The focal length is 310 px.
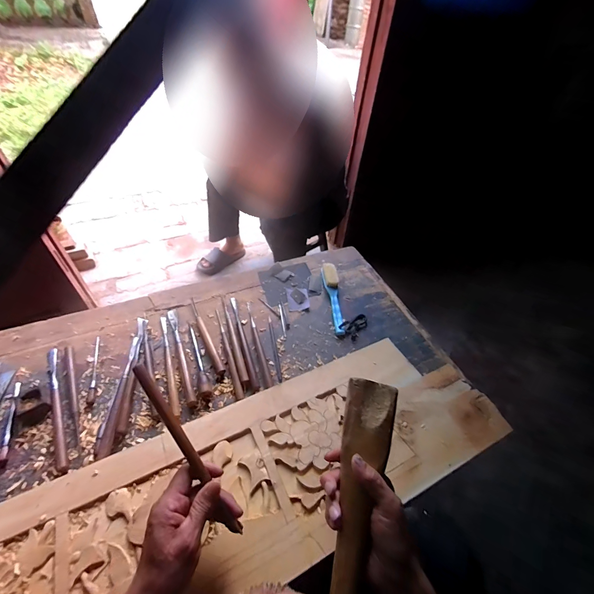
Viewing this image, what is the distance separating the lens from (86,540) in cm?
41.4

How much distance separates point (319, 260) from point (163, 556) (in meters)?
0.724

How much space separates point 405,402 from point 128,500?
49.5 cm

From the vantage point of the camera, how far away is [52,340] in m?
0.676

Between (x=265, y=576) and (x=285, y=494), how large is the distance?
0.312 feet

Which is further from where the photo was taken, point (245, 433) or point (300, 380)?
point (300, 380)

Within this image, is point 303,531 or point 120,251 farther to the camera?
point 120,251

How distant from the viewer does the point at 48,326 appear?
702mm

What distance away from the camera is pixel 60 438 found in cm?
53.6

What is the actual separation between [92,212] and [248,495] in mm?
2124

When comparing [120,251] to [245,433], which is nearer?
[245,433]

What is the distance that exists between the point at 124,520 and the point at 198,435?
5.52 inches

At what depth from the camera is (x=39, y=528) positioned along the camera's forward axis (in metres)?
0.417

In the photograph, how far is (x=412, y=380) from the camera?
62.7 centimetres

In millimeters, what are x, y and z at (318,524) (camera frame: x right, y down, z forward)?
(31, 330, 443)

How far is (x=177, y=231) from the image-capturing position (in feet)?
5.868

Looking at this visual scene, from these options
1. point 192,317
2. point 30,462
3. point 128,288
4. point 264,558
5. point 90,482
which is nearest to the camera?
point 264,558

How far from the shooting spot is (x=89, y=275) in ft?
4.911

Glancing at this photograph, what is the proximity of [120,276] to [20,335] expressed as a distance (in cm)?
89.9

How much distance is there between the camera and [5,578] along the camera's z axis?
0.383m

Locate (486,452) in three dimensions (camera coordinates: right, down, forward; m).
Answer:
(0.306, 0.252, 0.493)

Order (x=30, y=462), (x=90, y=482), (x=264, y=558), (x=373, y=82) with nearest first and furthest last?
(x=264, y=558)
(x=90, y=482)
(x=30, y=462)
(x=373, y=82)

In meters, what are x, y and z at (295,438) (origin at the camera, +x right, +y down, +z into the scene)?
(-0.003, 0.241, 0.519)
